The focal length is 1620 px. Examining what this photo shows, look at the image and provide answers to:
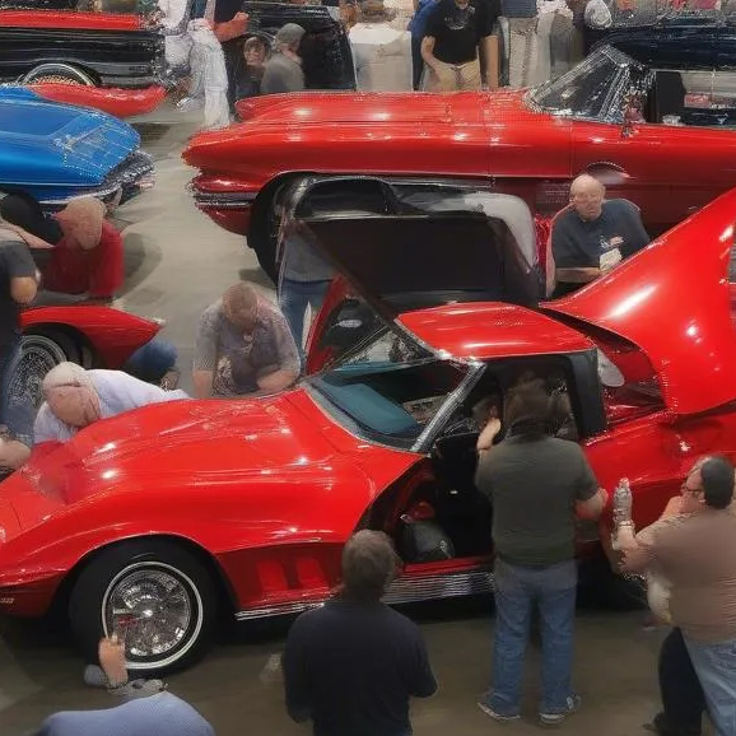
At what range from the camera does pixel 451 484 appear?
6.75m

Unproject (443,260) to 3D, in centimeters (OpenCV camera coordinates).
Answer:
(43, -61, 921)

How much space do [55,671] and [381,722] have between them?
2.26 m

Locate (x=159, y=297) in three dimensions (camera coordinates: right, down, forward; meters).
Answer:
(-1.47, -0.50, 11.44)

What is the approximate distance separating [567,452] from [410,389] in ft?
4.34

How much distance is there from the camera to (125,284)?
1167 centimetres

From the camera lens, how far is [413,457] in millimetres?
6642

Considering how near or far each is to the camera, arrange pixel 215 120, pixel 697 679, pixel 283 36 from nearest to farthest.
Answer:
pixel 697 679 < pixel 283 36 < pixel 215 120

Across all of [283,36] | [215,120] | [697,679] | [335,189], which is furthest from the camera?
[215,120]

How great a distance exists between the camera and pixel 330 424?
7.06 m

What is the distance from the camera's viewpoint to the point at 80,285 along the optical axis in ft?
31.3

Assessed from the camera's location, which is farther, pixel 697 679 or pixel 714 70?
pixel 714 70

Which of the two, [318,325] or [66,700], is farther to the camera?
[318,325]

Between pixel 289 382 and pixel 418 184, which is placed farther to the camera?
pixel 418 184

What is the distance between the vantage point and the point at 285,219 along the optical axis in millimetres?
9300

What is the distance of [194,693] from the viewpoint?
255 inches

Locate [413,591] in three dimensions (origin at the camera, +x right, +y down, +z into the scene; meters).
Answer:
(0.19, 0.93, 6.75)

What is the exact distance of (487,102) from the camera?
1179 cm

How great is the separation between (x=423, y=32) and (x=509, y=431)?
9916 millimetres

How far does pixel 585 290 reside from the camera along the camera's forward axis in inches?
308

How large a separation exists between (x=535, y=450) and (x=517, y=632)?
0.75 metres

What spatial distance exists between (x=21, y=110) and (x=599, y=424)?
6.81 metres

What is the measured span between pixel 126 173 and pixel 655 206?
12.5 feet
